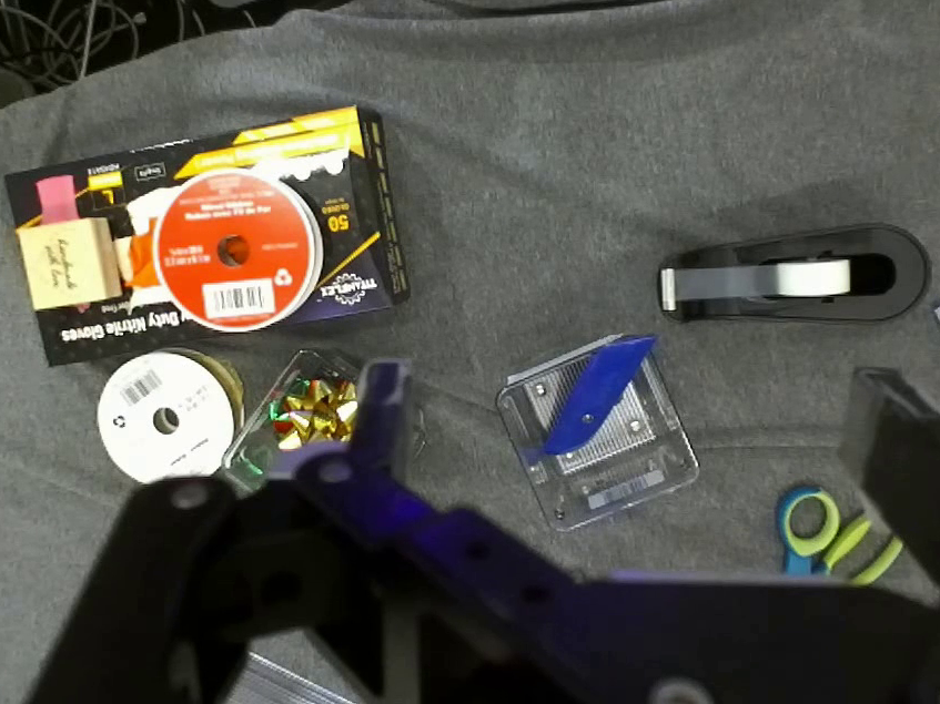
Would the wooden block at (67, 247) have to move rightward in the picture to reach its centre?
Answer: Yes
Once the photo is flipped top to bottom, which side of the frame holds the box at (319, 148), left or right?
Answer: Left
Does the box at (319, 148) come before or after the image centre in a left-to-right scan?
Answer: Before
